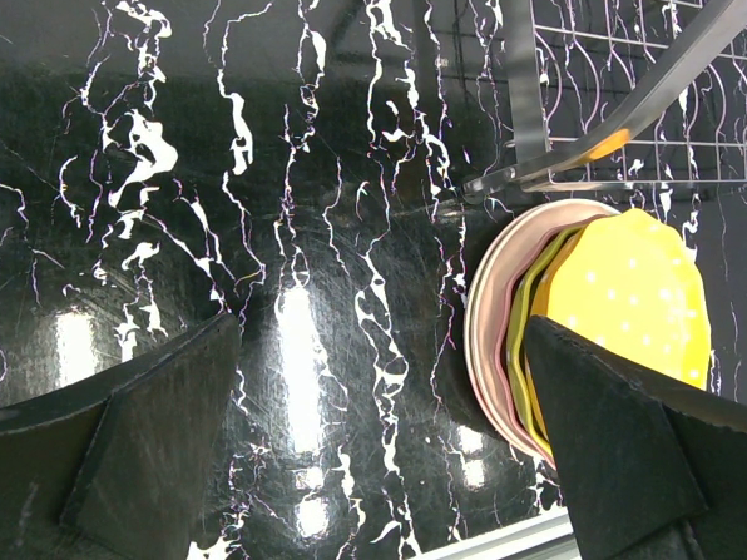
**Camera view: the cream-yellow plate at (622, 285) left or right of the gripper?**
right

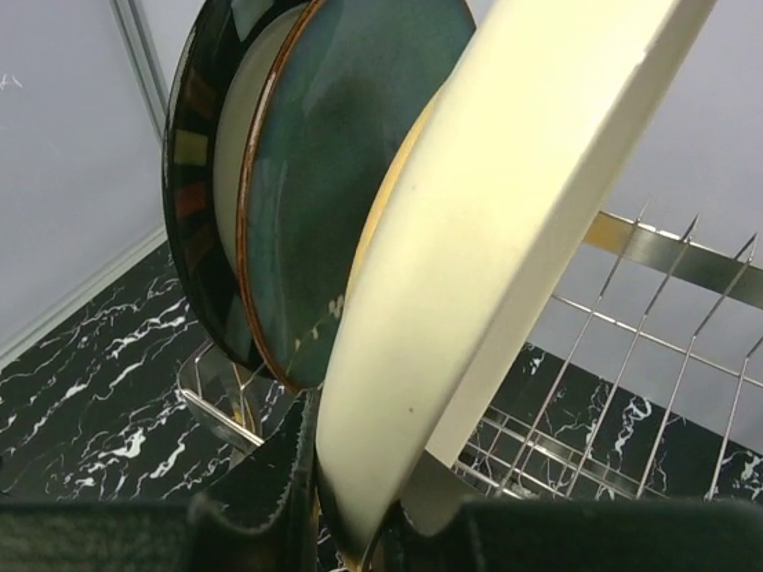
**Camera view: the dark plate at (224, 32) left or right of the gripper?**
left

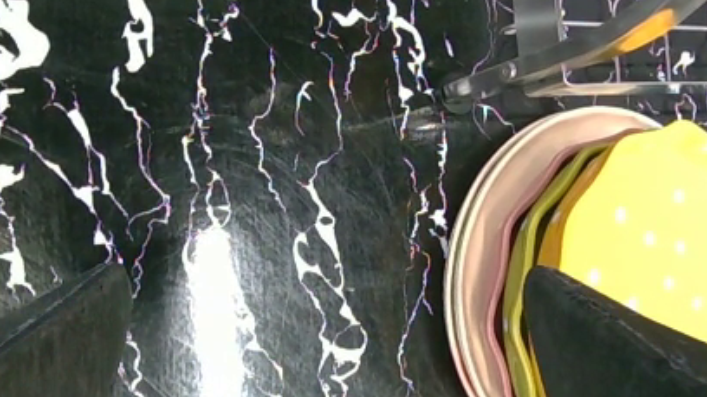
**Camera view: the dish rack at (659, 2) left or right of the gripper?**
right

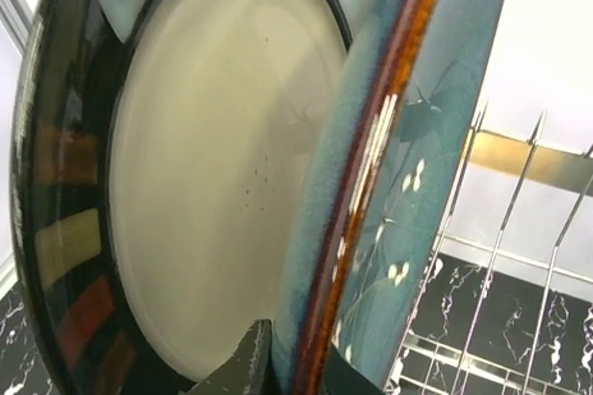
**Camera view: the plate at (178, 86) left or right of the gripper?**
left

